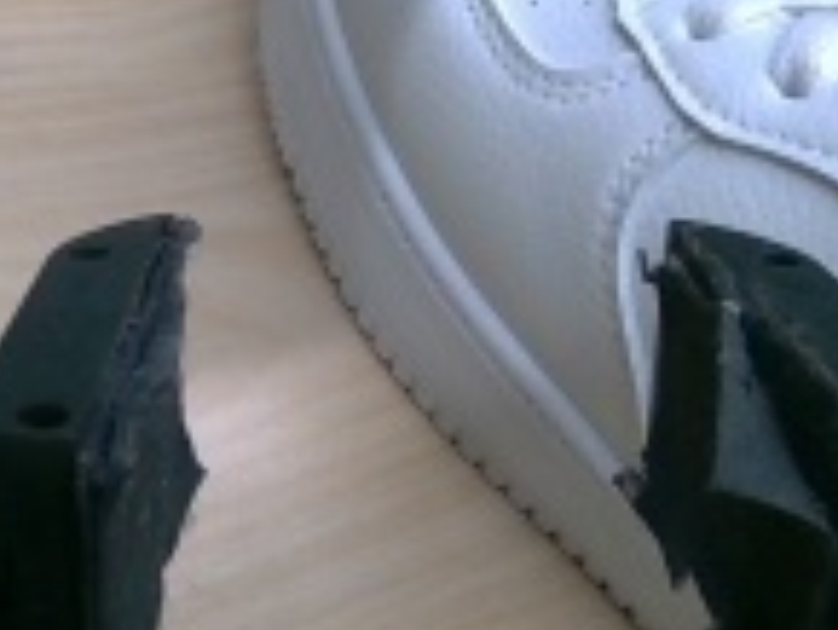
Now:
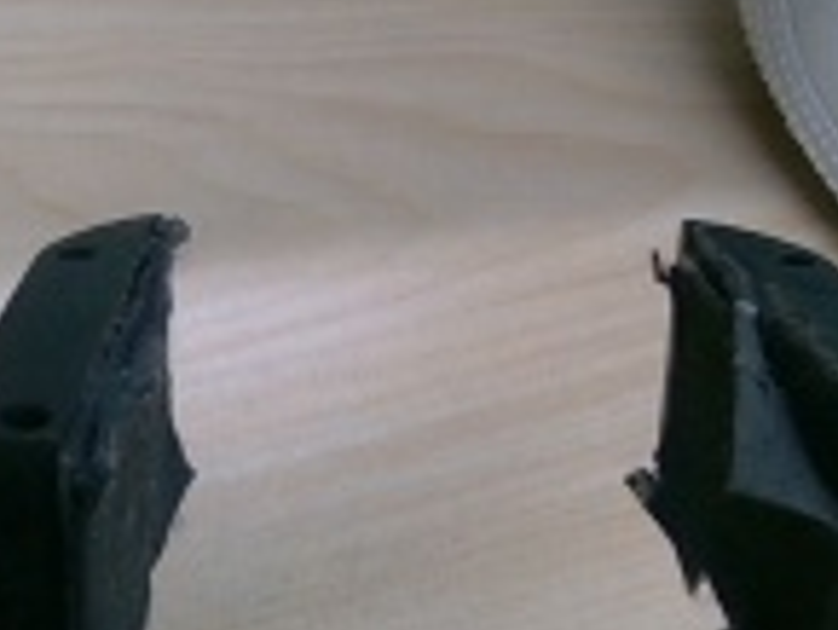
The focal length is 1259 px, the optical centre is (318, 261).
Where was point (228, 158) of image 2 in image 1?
hidden
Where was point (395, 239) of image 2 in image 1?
[254, 367]
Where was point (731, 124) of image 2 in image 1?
hidden
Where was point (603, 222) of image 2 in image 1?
hidden
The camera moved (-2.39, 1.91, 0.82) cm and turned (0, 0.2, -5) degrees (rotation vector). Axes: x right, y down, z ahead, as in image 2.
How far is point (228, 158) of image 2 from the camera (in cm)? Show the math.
Match in image 1: hidden, so can't triangulate
Depth by eye ≈ 18.8 cm
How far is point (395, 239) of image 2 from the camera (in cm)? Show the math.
Match in image 1: (254, 367)
Lens distortion: small
Without the rotation = (254, 367) rotated by (0, -0.2, 5) degrees = (241, 361)
Shift in x = 241 - 395 = -154 px
Pixels from centre = 241 - 318 = -77 px
Depth = (focal length × move right - pixels from centre × move ahead) / shift = (1259 × (-2.39) - (-77) × 0.82) / (-154) = (-3009.01 - (-63.14)) / (-154) = -2945.87 / (-154) = 19.1 cm
